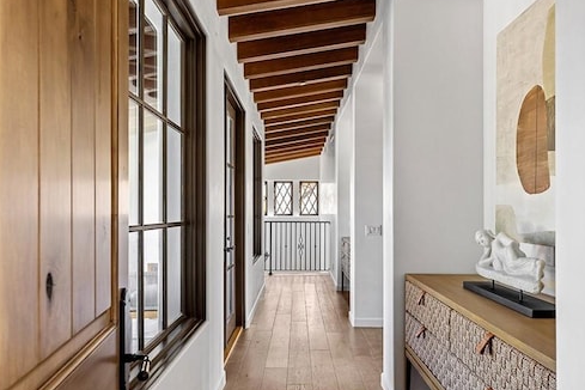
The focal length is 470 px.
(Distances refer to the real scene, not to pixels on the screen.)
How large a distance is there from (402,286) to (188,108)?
5.41 ft

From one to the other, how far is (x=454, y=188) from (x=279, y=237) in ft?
23.7

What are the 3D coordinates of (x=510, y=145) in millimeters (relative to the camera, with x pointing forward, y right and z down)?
(2507, 1176, -267)

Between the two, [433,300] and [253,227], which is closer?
[433,300]

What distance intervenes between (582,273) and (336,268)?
6.57 meters

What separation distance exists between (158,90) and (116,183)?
1281 mm

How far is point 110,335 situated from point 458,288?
6.35 ft

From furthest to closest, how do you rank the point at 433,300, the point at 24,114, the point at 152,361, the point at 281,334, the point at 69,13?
the point at 281,334 → the point at 433,300 → the point at 152,361 → the point at 69,13 → the point at 24,114

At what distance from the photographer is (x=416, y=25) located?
292 centimetres

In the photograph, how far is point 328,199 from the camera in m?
9.70

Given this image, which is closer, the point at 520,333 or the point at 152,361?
the point at 520,333

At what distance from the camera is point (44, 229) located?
635 mm

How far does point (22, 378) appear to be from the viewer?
0.57m

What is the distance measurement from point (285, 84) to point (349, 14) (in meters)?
1.49

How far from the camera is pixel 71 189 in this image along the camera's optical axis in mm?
717

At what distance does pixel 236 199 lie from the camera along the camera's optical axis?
4710 mm

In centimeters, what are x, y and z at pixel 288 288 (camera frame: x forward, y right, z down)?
(729, -5, 147)

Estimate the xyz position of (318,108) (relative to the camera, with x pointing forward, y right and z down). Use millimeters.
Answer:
(6301, 356, -1158)

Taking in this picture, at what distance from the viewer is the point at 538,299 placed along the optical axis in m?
1.97

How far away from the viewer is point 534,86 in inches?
89.2

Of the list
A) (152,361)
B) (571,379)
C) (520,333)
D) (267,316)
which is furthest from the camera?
(267,316)

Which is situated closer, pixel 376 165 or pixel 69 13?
pixel 69 13

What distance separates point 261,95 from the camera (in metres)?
5.42
